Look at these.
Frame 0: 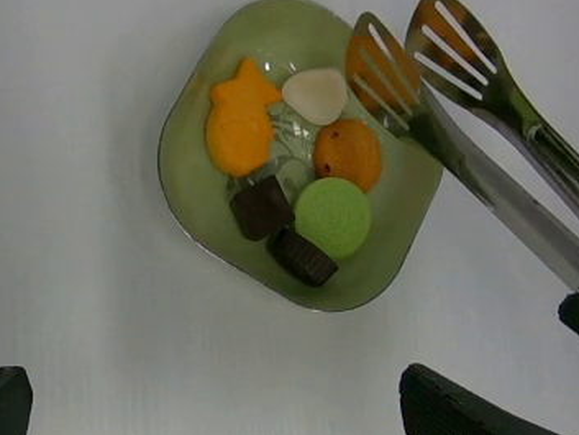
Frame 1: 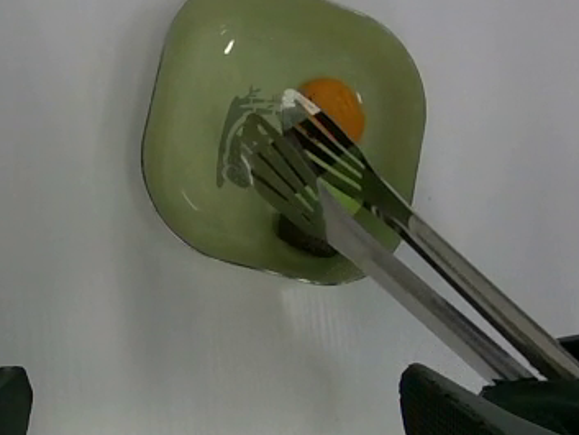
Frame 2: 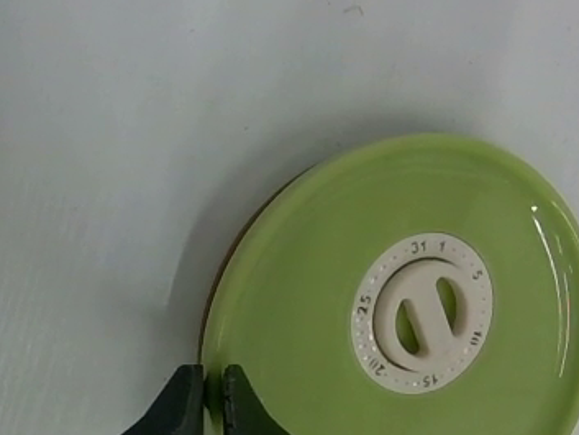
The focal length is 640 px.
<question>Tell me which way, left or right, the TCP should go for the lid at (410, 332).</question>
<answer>right</answer>
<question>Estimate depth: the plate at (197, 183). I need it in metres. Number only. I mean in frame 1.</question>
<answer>0.327</answer>
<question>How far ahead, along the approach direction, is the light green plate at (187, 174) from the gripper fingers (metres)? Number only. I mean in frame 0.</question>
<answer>0.177</answer>
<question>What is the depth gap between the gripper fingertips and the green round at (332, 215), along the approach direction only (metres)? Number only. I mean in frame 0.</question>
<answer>0.175</answer>
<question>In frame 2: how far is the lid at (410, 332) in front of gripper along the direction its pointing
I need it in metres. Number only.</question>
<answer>0.018</answer>
